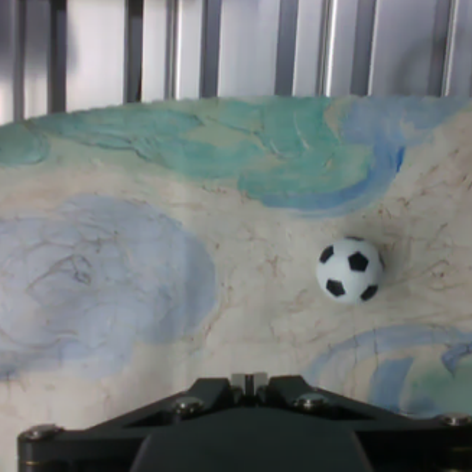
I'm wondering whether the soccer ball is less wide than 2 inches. yes
